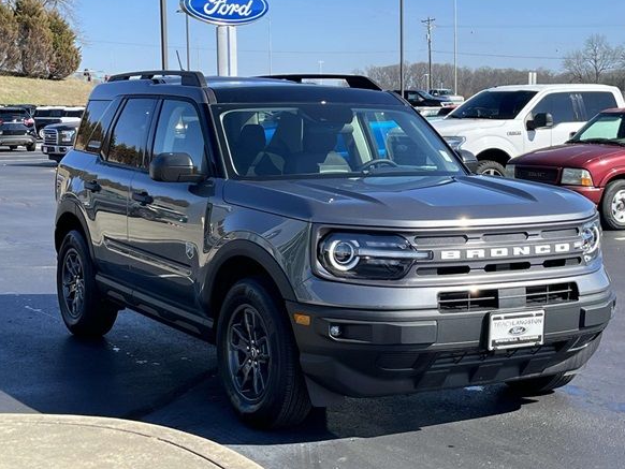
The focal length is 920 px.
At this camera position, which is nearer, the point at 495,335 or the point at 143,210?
the point at 495,335

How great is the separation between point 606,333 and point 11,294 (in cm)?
542

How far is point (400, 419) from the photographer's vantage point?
5162 mm

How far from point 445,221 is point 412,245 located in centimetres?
20

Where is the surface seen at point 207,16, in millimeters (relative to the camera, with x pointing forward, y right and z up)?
(20215, -2297, 4783)

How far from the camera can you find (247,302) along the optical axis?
4920 mm

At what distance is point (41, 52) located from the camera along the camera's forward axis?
7278cm

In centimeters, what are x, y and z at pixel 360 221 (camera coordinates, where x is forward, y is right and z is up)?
(441, 23, 6)

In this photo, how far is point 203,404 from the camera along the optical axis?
5.50 metres

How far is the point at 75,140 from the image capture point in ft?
25.1

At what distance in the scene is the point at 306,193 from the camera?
4.82 m

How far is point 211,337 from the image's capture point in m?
5.44

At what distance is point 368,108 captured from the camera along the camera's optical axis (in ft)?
20.0

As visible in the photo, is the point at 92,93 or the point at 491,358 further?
the point at 92,93

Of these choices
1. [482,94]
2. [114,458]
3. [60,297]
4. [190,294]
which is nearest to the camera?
[114,458]

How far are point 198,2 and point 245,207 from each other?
16082 millimetres

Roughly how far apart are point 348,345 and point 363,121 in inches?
80.1

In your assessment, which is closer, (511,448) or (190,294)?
(511,448)

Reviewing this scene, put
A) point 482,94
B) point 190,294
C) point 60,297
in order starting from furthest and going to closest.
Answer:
point 482,94, point 60,297, point 190,294

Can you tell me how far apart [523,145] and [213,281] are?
1080cm

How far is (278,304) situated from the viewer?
4742 millimetres

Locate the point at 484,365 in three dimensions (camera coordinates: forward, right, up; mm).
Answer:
(4535, 850, -646)

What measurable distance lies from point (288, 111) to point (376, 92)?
839 mm
